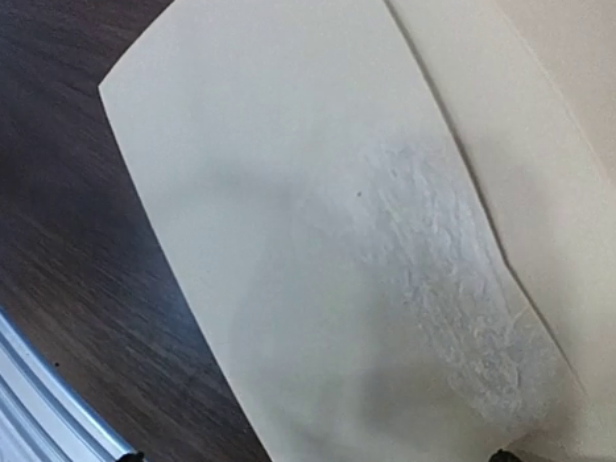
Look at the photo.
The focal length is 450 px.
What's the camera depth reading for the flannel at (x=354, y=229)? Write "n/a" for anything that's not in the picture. n/a
From the camera, how far is the envelope at (x=317, y=197)? Write "n/a" for anything that's not in the picture. 0.106 metres
